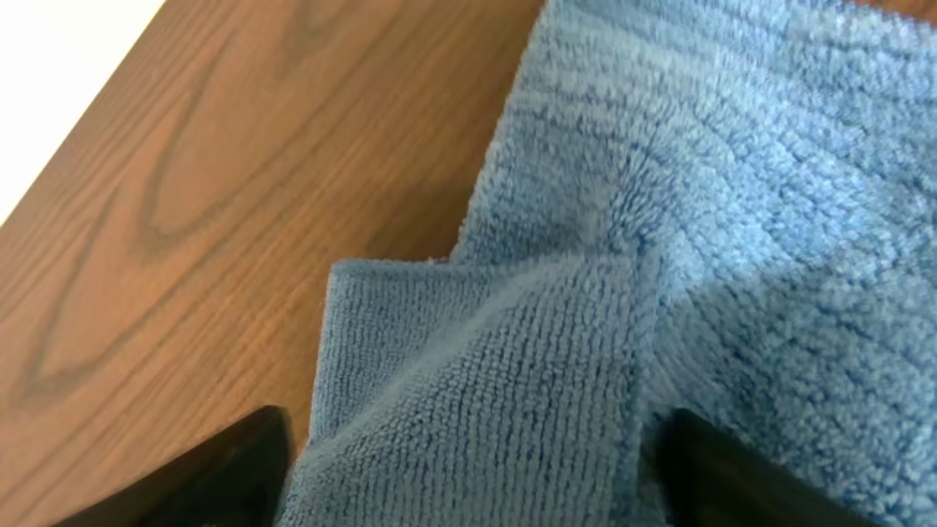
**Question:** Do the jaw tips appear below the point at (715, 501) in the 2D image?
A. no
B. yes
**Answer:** A

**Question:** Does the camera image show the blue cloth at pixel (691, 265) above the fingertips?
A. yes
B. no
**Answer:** A

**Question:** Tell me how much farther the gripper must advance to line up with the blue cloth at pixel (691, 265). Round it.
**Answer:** 0.02 m

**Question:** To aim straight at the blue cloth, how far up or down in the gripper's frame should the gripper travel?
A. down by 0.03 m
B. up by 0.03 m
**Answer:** B

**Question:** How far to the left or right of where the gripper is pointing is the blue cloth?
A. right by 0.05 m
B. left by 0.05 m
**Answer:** A

